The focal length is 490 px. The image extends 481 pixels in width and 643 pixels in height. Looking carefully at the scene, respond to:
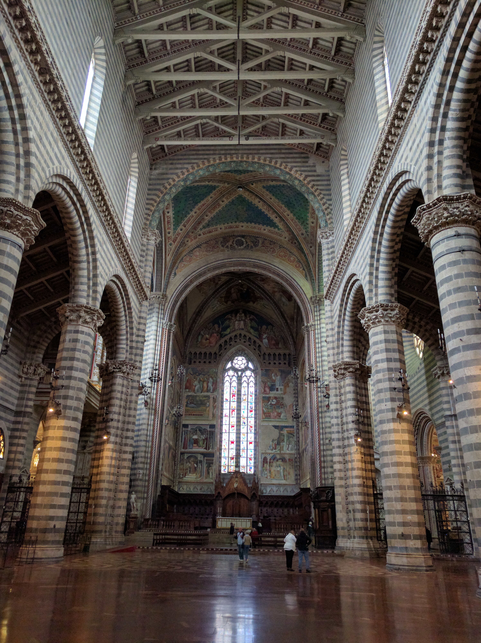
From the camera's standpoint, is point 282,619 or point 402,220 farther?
point 402,220

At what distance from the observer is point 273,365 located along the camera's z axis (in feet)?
131

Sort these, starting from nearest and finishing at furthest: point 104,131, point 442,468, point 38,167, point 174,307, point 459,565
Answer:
point 38,167
point 459,565
point 104,131
point 442,468
point 174,307

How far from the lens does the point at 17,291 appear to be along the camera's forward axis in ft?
64.6

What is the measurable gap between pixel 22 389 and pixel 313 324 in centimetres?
1599

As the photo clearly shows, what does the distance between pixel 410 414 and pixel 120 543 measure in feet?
38.5

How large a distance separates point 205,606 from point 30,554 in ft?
25.3

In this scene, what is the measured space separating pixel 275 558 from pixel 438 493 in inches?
305

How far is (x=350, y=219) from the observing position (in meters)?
17.3

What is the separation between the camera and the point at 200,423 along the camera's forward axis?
125 feet

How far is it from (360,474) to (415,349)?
457 inches

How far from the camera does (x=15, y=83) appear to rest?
10562mm

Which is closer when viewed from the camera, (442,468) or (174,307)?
(442,468)

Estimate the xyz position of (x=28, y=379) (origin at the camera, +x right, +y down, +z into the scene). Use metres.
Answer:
(-9.14, 2.52, 21.31)

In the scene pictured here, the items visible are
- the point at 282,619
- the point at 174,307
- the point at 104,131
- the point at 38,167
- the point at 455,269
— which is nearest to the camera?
the point at 282,619

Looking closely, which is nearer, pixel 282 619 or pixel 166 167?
pixel 282 619

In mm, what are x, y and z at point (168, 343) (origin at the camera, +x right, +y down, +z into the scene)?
(-4429, 1328, 30375)

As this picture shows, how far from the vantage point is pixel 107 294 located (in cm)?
1892

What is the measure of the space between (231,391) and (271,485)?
781 centimetres

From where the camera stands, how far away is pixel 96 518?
58.0ft

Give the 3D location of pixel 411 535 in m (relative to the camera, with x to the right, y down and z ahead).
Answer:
(4.22, 5.30, 12.22)

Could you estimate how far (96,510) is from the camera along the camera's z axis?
17828 mm

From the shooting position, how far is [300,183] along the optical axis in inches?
945
